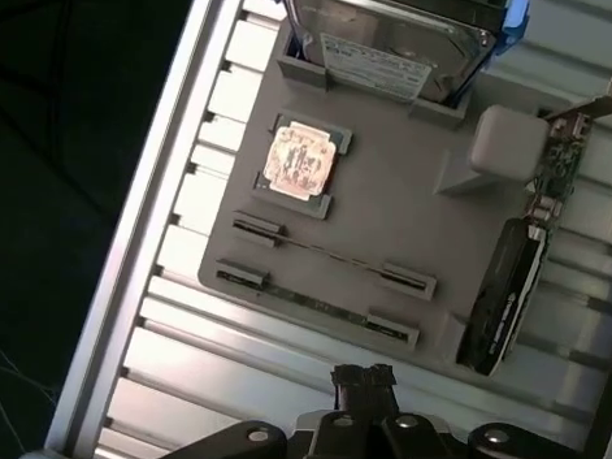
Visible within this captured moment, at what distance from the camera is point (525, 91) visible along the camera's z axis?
35.0cm

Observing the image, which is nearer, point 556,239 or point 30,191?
point 556,239

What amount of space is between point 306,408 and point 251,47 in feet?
0.88

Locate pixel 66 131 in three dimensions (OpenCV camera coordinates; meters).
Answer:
(-0.578, -0.237, 1.251)

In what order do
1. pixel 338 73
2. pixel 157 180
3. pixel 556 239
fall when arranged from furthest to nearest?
pixel 157 180
pixel 556 239
pixel 338 73

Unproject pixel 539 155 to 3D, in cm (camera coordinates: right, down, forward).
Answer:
(10.2, -3.2, 21.8)

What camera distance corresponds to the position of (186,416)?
0.38 m

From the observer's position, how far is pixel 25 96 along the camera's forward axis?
126.7cm

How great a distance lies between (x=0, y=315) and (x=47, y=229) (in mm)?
249

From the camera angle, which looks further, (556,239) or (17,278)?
(17,278)

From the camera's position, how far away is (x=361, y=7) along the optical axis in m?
0.22

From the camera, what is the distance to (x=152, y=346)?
1.267 ft

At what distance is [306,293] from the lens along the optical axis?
36.7cm

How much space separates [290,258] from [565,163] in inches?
7.44

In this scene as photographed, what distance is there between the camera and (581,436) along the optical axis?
1.168 ft

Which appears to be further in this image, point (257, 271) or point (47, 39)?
point (47, 39)

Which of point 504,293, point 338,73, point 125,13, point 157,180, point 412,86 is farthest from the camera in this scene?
point 125,13

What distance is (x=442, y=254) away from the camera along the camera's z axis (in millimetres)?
355

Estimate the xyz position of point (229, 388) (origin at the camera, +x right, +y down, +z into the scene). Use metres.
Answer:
(-0.056, 0.116, 0.381)

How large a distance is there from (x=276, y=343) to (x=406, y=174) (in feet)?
0.51

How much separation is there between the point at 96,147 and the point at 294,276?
1029mm

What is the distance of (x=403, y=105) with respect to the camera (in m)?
0.36

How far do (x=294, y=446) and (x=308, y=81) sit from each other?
29.0cm
